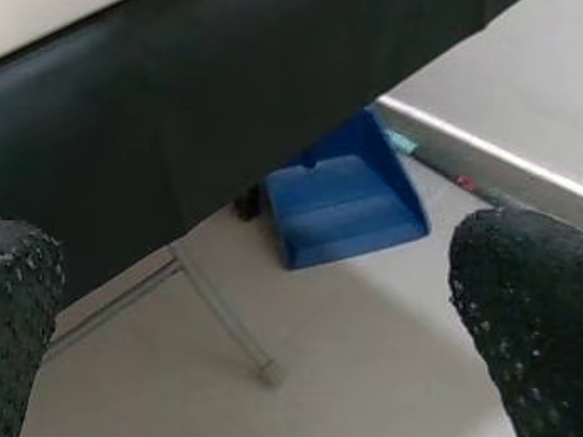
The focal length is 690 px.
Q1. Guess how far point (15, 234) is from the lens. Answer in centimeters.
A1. about 8.6 cm

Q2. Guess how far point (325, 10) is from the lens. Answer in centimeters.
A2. about 33.4 cm

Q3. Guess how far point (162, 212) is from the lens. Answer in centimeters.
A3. about 31.0 cm

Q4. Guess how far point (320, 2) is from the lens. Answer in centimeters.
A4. about 32.9 cm

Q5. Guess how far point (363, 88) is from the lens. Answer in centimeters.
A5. about 38.2 cm

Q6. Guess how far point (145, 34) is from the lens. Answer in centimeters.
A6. about 26.8 cm

